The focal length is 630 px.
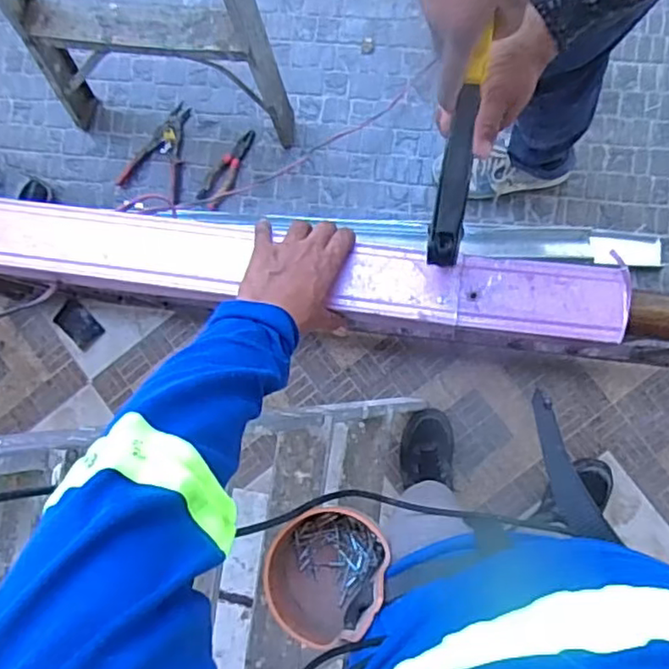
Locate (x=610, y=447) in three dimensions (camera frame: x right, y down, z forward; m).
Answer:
(0.606, 0.248, 1.373)

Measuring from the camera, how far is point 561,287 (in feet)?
2.007

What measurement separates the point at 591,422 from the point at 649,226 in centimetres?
44.2

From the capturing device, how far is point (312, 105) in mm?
1458

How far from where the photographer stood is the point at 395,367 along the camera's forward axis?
141.7 centimetres

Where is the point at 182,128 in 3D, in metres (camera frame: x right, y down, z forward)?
(-0.355, -0.481, 1.499)

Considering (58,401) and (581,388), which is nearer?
(581,388)

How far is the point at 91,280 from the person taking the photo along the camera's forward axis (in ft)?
2.238

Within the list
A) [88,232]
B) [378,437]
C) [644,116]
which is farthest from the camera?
[644,116]

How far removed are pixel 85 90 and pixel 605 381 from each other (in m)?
1.369

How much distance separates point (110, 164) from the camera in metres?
1.545

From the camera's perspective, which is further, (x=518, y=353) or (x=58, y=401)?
(x=58, y=401)

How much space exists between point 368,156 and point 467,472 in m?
0.740

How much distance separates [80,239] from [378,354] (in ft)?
2.794

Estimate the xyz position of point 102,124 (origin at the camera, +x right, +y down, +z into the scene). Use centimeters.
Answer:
(-55.7, -50.6, 154.7)

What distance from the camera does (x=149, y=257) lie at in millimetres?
661

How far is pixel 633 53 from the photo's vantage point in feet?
4.480

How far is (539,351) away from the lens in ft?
4.543

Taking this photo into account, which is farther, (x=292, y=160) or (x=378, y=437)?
(x=292, y=160)

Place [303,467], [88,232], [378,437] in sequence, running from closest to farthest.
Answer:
1. [88,232]
2. [303,467]
3. [378,437]

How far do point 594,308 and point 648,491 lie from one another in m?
0.934

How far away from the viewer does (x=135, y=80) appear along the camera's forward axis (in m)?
1.540

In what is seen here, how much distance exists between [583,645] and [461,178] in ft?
1.191
